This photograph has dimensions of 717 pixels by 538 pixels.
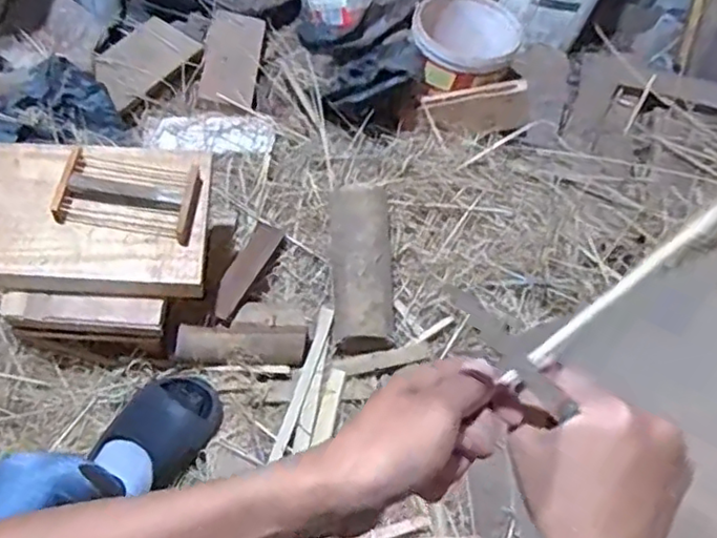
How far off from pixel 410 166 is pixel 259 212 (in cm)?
25.1

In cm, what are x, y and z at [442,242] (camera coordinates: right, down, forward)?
(11.7, -4.0, 99.0)

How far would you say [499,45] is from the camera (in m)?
1.14

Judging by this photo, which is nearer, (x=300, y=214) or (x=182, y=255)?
(x=182, y=255)

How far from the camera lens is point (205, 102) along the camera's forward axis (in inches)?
43.22

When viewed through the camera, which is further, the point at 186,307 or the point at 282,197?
the point at 282,197

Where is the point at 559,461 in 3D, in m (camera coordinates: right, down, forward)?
(0.098, 0.098, 0.350)

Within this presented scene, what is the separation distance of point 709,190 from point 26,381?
1026 millimetres

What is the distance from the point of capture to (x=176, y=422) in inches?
30.15

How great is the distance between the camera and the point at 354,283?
908 millimetres

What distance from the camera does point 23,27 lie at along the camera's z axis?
1009 millimetres

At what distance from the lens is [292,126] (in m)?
1.11

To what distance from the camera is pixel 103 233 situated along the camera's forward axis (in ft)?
2.42

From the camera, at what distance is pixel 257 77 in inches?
46.05

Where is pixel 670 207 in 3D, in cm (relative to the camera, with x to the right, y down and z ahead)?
(45.3, -9.2, 106.2)

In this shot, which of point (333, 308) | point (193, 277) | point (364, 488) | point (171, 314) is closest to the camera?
point (364, 488)

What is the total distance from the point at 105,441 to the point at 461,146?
72.3cm

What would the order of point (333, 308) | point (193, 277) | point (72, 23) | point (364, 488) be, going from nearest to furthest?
point (364, 488) < point (193, 277) < point (333, 308) < point (72, 23)

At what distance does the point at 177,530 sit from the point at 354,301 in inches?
24.48

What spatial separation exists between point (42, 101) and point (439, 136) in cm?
65.2

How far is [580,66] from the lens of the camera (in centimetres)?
130.8

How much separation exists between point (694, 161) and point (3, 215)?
1.05m

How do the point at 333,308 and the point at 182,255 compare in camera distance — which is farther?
the point at 333,308
